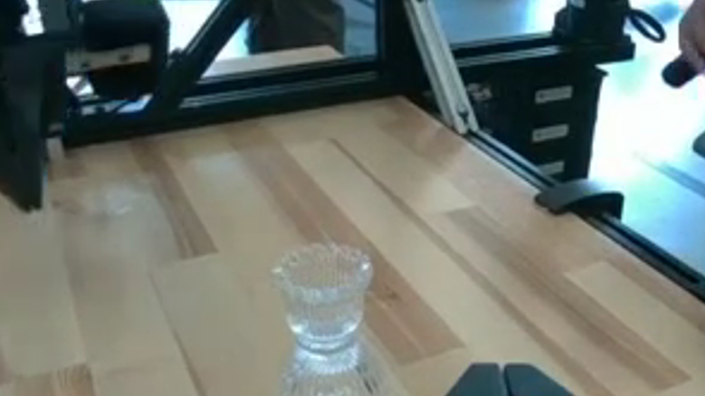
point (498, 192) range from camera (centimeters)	57.1
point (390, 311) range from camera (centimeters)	43.6
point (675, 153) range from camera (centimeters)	268.7
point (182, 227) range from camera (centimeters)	53.7
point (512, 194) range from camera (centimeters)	56.6
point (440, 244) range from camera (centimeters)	50.3
